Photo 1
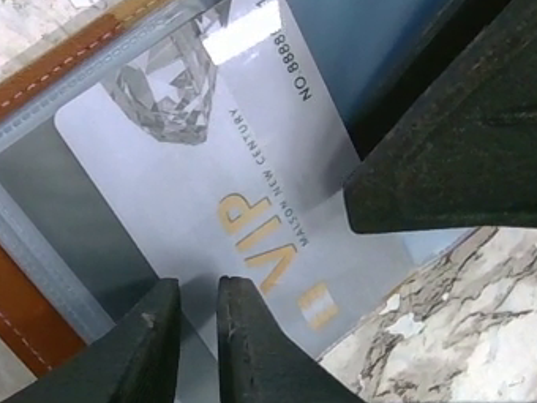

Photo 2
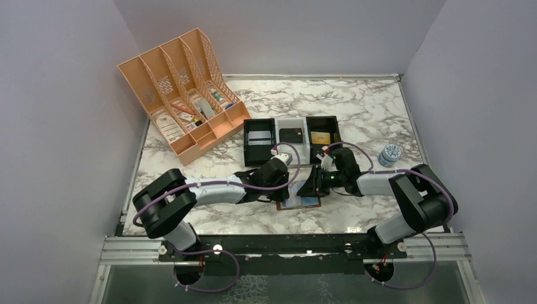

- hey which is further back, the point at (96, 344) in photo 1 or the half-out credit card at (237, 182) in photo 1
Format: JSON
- {"value": "half-out credit card at (237, 182) in photo 1"}
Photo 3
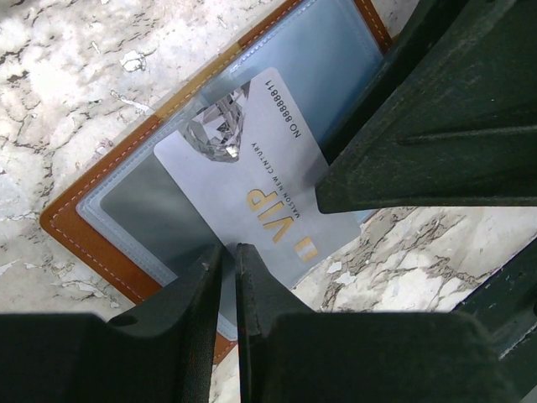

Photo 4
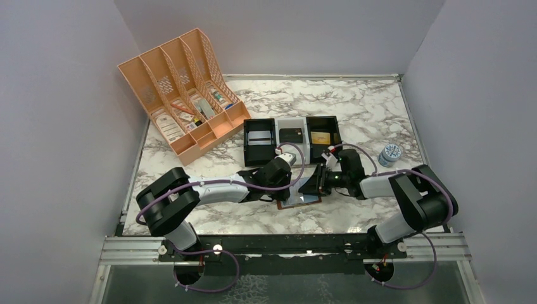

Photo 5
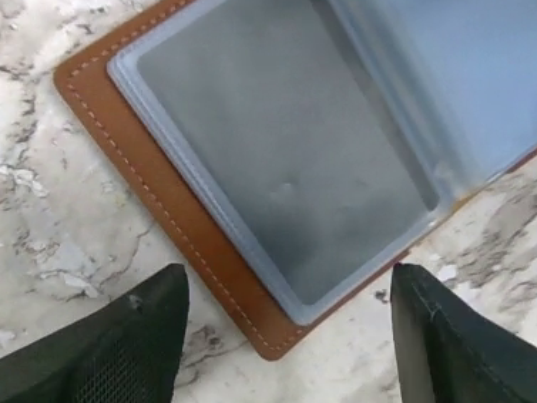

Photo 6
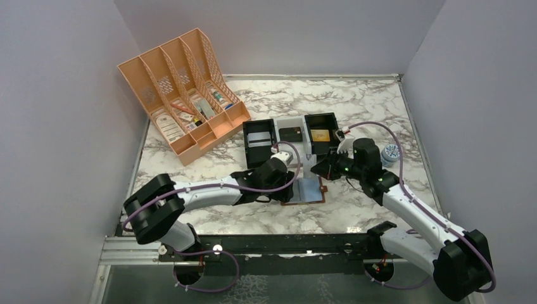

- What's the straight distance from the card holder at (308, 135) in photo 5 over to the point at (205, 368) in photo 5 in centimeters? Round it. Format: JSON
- {"value_cm": 8}
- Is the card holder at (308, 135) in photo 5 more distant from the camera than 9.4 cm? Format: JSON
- {"value": true}
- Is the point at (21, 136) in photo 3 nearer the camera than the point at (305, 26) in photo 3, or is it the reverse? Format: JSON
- {"value": "point at (21, 136) in photo 3"}
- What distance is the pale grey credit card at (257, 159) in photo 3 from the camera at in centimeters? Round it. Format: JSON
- {"value_cm": 14}
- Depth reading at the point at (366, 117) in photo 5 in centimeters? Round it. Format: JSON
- {"value_cm": 18}
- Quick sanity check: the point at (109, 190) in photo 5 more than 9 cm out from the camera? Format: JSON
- {"value": true}
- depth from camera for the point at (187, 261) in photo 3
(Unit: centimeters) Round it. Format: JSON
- {"value_cm": 15}
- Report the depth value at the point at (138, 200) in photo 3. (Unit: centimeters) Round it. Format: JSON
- {"value_cm": 13}
